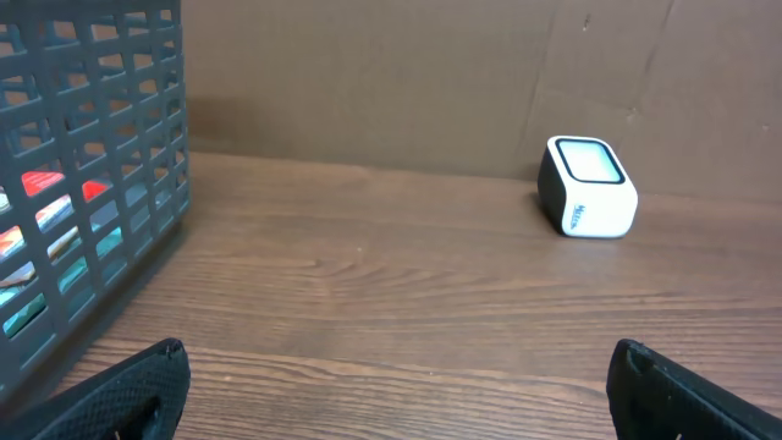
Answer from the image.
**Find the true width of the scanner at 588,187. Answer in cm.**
11.4 cm

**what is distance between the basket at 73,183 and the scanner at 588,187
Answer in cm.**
48.1 cm

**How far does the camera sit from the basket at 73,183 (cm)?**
23.8 cm

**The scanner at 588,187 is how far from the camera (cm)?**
46.5 cm

